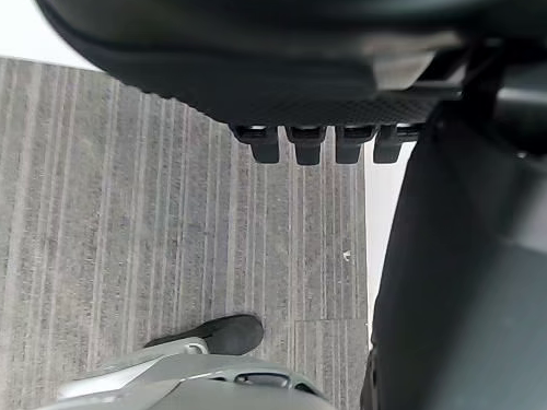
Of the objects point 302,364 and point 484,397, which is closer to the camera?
point 484,397

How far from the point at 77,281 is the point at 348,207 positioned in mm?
482

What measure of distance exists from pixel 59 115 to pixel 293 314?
0.514 metres

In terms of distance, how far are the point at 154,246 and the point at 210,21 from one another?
57.2cm

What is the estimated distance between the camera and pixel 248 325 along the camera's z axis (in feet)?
1.821

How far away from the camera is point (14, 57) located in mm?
585

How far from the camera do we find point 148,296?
1.841ft

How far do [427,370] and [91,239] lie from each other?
0.604m

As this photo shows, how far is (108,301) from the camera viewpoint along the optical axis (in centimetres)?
55.1

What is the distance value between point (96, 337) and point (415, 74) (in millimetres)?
619

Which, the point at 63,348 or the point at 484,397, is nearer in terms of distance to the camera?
the point at 484,397

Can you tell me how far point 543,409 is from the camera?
0.041 meters

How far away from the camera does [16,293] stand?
534 millimetres

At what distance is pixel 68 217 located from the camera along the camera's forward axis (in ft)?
1.842

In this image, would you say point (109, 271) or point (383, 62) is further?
point (109, 271)

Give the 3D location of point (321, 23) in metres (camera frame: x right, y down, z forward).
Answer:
(0.006, -0.022, 0.041)

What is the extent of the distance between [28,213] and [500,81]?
2.146 feet

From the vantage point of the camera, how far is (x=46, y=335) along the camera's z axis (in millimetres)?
531

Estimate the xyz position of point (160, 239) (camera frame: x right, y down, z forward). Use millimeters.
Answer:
(-188, 60, 578)

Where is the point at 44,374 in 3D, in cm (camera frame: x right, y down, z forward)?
(-34.3, 25.7, 52.3)

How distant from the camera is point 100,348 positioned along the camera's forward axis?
1.767 feet
